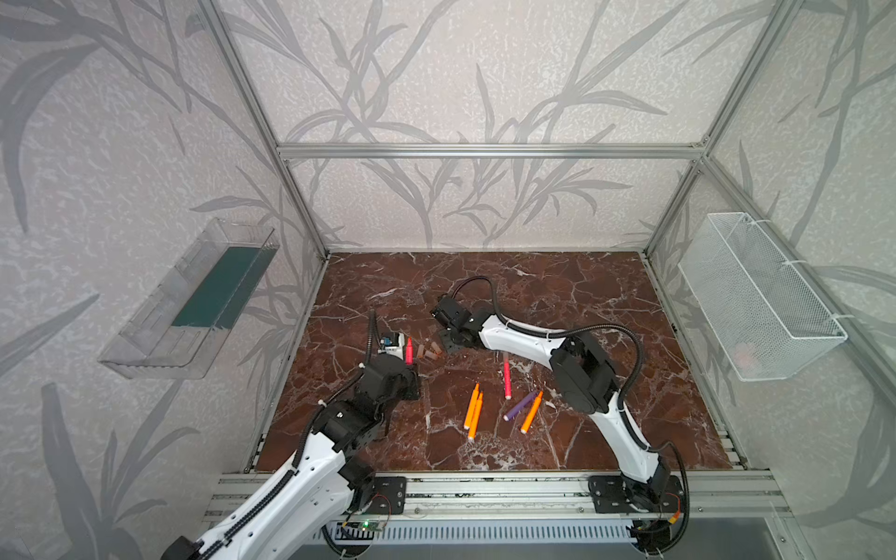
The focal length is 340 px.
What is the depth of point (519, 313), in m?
1.073
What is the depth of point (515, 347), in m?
0.654
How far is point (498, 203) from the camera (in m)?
1.136
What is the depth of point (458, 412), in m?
0.874
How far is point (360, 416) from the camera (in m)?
0.566
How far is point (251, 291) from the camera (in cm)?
70.8
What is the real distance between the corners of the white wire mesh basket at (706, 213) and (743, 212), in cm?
9.6
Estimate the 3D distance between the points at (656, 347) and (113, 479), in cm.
120.2
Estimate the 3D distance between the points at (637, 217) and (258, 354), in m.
1.241
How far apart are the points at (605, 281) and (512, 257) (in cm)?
32.4
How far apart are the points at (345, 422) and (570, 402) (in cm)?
38.0
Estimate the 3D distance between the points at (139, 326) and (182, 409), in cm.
19.8
